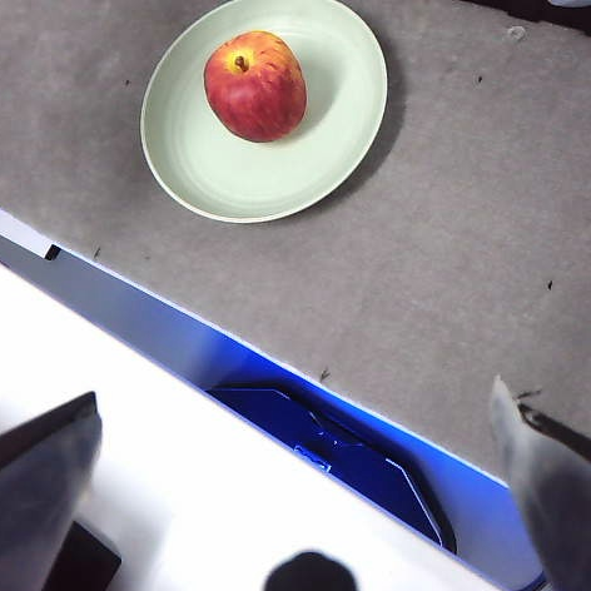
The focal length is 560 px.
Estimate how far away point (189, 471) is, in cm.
40.3
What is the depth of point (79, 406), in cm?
11.6
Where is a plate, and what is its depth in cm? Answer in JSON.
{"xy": [229, 178], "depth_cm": 45.3}
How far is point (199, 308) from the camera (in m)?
0.43
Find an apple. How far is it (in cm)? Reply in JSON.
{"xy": [254, 82], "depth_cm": 38.6}
